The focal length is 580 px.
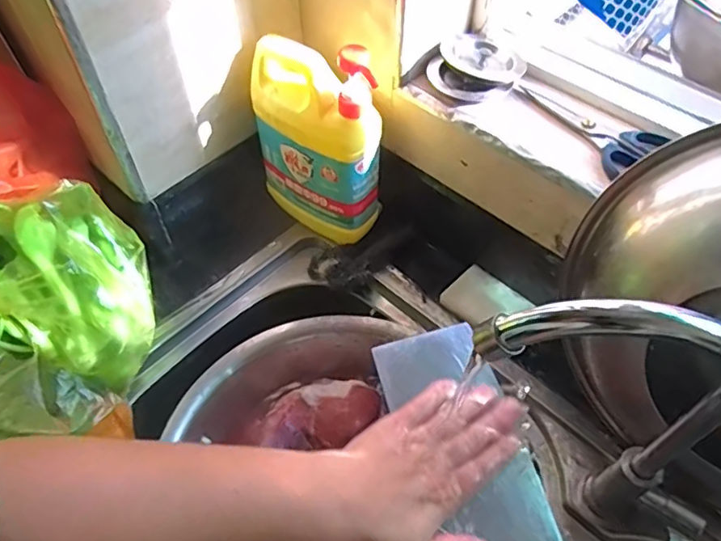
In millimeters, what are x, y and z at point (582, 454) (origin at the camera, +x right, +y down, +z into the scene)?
(213, 176, 556)

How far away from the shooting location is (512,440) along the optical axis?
1.431 ft

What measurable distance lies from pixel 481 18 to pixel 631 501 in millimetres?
489

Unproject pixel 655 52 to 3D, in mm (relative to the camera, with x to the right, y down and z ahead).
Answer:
(403, -298, 789)

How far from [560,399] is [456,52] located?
14.47 inches

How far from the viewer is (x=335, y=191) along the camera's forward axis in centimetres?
63.2

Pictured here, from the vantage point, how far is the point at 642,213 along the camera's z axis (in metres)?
0.462

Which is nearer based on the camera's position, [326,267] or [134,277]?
[134,277]

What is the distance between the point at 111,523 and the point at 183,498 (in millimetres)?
37

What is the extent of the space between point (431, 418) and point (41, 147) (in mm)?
485

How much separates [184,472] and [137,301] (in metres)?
0.277

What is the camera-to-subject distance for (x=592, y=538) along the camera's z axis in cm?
53.5

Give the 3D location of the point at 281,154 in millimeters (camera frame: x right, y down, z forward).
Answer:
(-88, -130, 645)

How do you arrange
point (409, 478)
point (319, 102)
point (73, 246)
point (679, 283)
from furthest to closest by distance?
point (319, 102), point (73, 246), point (679, 283), point (409, 478)

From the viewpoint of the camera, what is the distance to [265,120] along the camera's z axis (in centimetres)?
62.1

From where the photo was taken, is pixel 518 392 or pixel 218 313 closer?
pixel 518 392

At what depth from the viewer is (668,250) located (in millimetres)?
455

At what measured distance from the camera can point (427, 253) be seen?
36.61 inches

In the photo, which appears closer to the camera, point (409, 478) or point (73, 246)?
point (409, 478)

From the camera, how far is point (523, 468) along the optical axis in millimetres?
441

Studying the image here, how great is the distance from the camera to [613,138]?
52.7 centimetres

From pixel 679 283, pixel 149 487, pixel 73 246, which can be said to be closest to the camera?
pixel 149 487

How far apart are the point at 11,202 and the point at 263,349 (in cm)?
29.0
